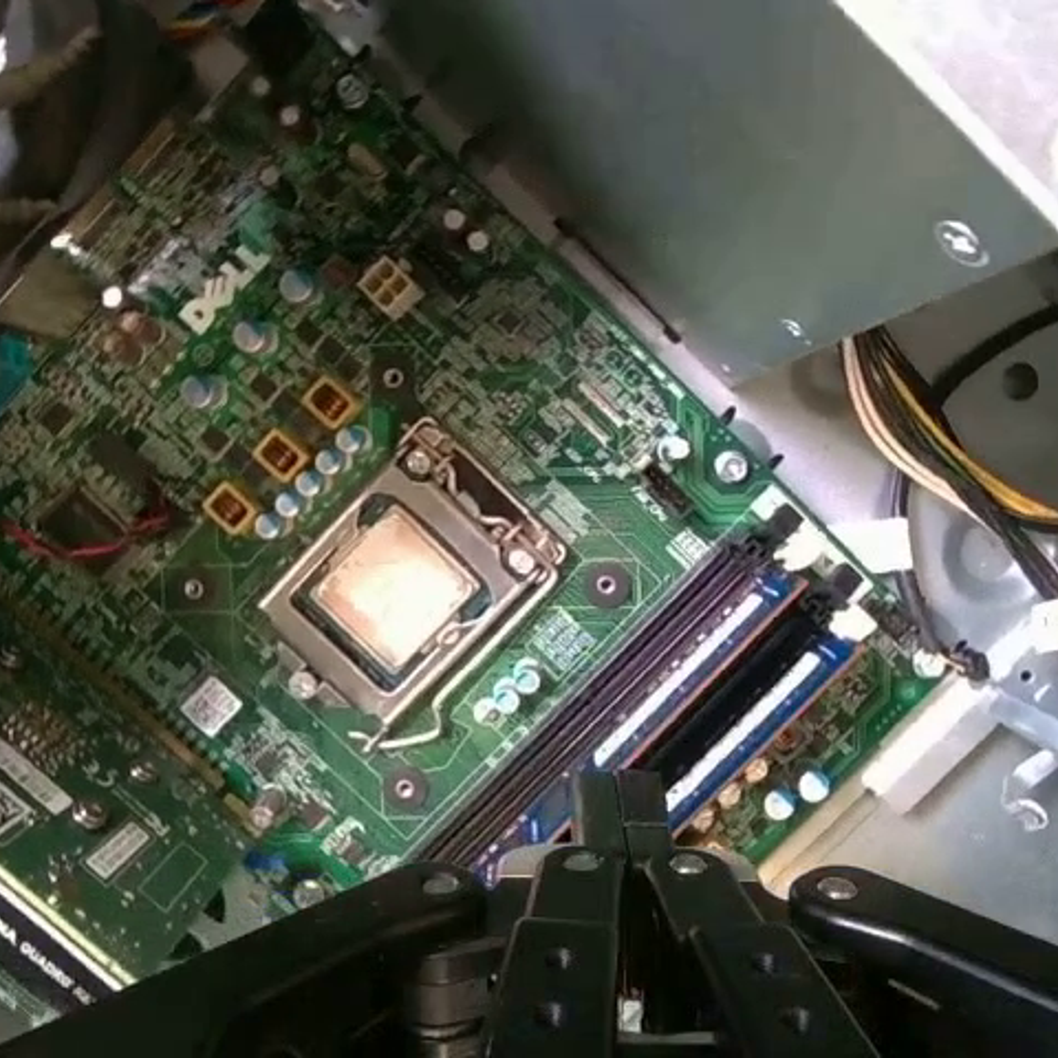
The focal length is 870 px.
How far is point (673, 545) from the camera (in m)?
0.223
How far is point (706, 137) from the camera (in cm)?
12.0
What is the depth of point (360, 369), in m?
0.219
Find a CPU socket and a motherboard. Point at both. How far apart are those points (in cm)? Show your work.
CPU socket: at (439, 560), depth ≈ 21.8 cm
Motherboard: at (351, 541), depth ≈ 21.8 cm
Offset in the image plane ≈ 2.3 cm
Depth offset = 21.8 − 21.8 = 0.0 cm
Distance = √(offset in the image plane² + depth offset²) = √(2.3² + 0.0²) = 2.3 cm
